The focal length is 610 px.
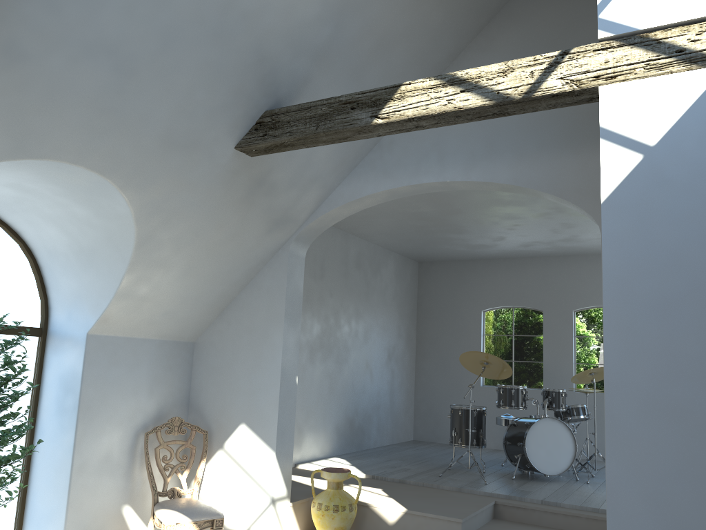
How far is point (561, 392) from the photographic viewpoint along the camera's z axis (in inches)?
281

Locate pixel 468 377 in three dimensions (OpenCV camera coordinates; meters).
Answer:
(1.83, 1.79, 9.68)

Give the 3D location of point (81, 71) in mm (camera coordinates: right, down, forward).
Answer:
(-1405, -1001, 3166)

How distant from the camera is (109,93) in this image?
132 inches

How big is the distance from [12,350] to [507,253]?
22.3ft

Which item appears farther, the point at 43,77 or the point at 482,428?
the point at 482,428

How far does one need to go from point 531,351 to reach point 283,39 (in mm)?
6995

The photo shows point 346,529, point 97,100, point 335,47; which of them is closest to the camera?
point 97,100

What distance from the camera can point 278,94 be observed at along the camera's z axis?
4.07m

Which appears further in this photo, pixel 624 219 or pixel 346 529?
pixel 346 529

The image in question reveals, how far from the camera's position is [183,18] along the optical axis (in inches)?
129

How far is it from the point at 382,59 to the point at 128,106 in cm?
185

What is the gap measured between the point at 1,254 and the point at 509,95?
12.9 feet

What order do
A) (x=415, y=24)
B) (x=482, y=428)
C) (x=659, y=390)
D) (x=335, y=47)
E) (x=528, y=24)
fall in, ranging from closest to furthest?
(x=659, y=390) < (x=335, y=47) < (x=415, y=24) < (x=528, y=24) < (x=482, y=428)

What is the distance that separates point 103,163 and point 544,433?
5386 mm

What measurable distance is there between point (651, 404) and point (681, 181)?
101 cm

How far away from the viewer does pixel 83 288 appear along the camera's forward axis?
15.7 ft

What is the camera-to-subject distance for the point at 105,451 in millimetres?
4858

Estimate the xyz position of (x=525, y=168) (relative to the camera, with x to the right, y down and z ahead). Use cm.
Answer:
(126, -71, 446)

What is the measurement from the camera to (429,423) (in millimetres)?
9881

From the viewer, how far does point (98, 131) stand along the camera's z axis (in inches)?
137

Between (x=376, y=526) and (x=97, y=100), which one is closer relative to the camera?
(x=97, y=100)

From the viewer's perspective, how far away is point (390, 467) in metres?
7.15
